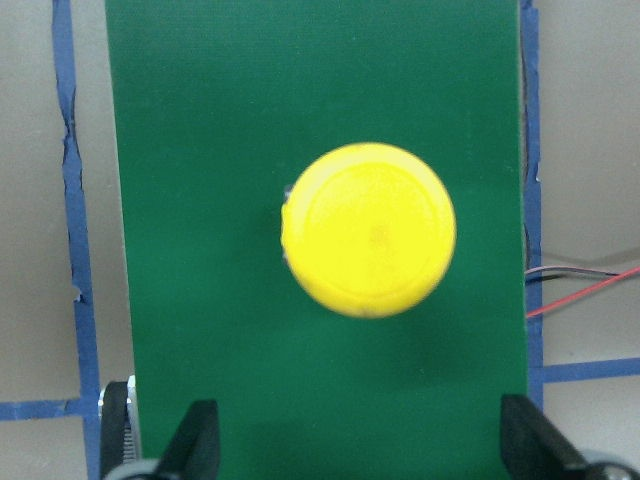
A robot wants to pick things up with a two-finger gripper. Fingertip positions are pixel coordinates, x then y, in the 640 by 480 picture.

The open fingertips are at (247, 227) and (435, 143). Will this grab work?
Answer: Yes

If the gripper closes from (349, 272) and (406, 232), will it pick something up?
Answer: No

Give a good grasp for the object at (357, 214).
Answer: [[338, 334], [385, 121]]

